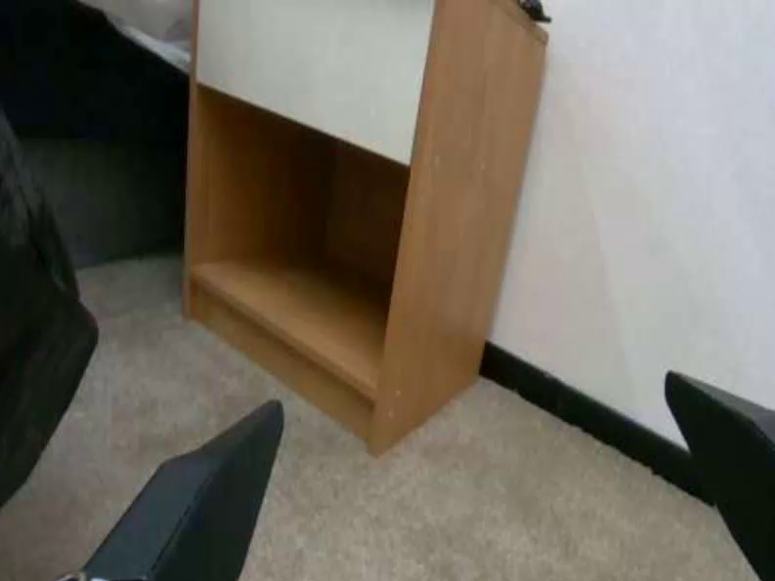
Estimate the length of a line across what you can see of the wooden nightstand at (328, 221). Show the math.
Actual span ≈ 49.6 cm
Edges: (187, 217), (510, 228)
Span in the image = √((510 - 187)² + (228 - 217)²) = 323 px
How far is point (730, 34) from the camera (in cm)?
63.0
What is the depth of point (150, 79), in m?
0.712
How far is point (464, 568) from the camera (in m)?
0.507
